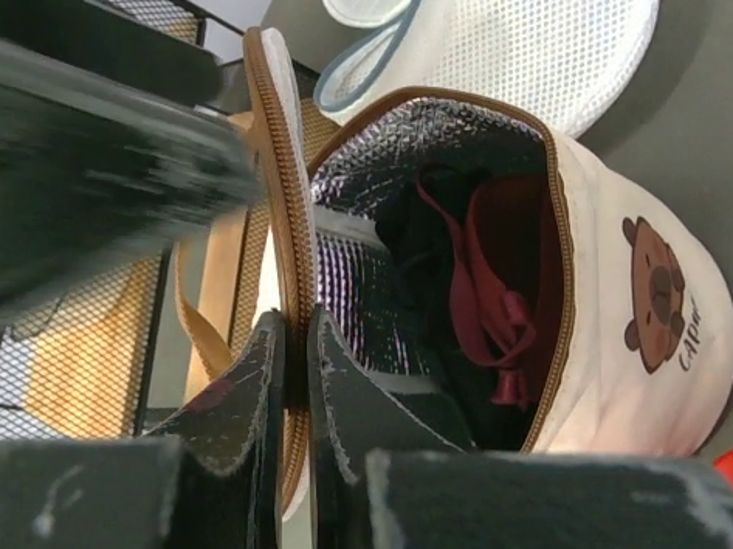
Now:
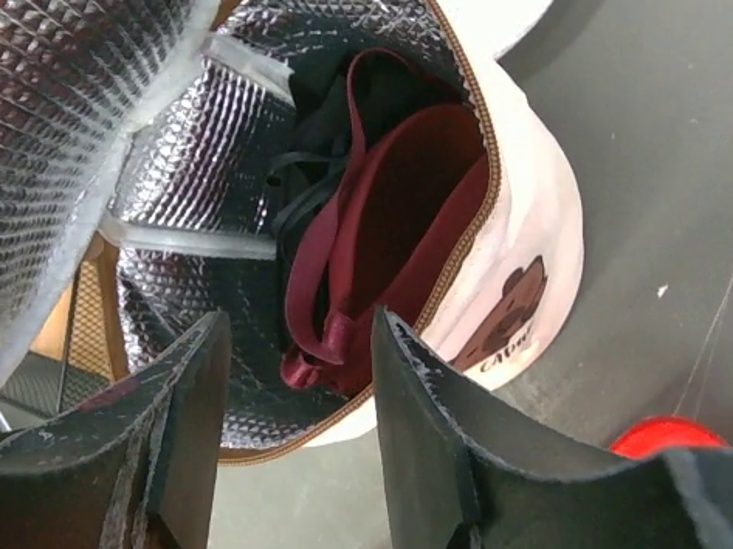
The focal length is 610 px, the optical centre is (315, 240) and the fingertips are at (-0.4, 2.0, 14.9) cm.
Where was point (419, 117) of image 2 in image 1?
[482, 187]
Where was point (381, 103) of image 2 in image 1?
[452, 193]
